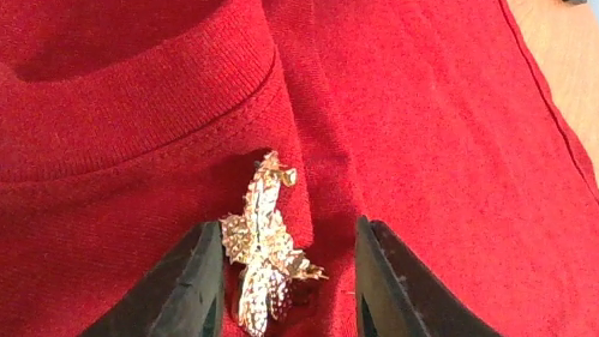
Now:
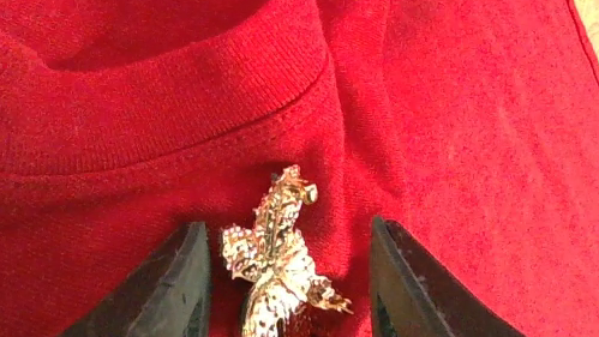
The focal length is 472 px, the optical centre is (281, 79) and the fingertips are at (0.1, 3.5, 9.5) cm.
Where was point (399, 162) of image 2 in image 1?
[340, 135]
